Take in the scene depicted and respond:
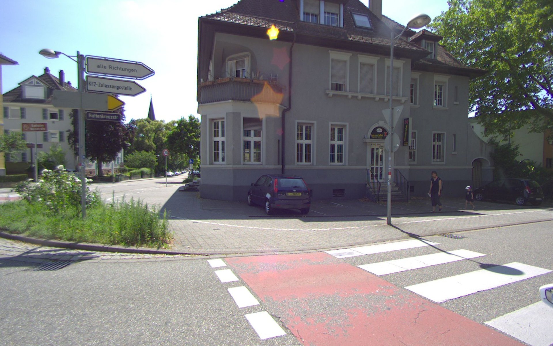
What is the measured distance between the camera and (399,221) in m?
9.09

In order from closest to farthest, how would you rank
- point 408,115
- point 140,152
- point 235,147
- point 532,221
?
point 532,221 → point 235,147 → point 408,115 → point 140,152

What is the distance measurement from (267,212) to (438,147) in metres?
15.9

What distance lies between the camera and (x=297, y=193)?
1036cm

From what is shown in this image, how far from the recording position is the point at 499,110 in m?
23.3

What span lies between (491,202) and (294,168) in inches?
467

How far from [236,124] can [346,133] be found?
645cm

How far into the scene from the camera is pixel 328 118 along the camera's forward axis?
15.8 m

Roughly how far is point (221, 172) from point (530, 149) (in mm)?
29108

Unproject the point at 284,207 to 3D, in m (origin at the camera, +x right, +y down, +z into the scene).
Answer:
(0.23, 1.31, 11.88)

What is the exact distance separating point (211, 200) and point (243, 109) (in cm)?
442

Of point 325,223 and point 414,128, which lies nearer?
point 325,223

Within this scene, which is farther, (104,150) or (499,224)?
(104,150)

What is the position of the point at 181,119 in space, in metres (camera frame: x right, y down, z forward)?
(-13.40, -7.39, 39.28)

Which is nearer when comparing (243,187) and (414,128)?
(243,187)

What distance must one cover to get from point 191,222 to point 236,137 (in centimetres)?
643

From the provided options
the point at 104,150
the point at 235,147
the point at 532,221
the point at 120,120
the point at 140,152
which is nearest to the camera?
the point at 532,221

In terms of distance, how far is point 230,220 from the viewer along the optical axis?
8.50 metres

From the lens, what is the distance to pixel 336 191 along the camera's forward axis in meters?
16.3

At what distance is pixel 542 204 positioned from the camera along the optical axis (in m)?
15.8

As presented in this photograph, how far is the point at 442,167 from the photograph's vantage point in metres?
20.3

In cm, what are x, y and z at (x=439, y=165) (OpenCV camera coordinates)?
(1145, -62, 2015)

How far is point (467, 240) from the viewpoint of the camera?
6.73m
